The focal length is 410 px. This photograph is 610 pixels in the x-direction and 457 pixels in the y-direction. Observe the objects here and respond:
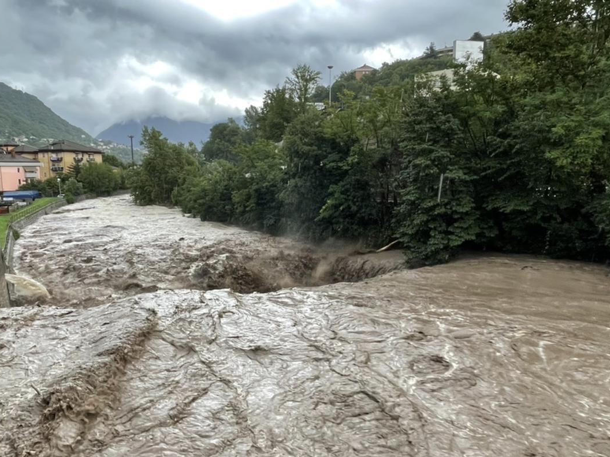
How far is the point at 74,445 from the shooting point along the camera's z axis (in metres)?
5.68

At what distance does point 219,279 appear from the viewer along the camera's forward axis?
63.2 ft

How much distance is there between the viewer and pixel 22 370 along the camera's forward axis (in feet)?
25.6

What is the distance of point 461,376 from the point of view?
24.5 feet

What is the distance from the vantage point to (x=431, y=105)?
18.2 meters

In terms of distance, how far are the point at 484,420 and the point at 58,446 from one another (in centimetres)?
608

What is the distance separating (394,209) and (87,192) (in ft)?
206

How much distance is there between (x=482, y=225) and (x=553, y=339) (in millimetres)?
9708

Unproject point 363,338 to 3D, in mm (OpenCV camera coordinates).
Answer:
(1315, 2493, 9409)

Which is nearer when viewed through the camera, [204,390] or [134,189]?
[204,390]

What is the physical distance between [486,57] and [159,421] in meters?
19.0

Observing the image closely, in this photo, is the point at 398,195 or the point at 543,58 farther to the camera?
the point at 398,195

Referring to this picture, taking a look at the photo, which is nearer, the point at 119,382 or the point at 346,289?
the point at 119,382

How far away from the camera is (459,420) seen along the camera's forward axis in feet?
20.3

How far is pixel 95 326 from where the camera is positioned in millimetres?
9995

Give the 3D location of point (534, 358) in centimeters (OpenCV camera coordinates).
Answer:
(447, 252, 815)

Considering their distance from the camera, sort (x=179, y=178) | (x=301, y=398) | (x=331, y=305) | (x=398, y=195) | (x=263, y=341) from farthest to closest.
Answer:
(x=179, y=178)
(x=398, y=195)
(x=331, y=305)
(x=263, y=341)
(x=301, y=398)

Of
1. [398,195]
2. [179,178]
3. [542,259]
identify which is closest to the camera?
[542,259]

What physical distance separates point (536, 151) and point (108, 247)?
72.6 feet

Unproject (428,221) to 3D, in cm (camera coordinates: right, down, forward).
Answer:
(537, -29, 1812)

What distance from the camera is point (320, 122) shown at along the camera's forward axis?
26630mm

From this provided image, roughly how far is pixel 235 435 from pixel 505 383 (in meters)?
4.62

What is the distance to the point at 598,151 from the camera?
572 inches
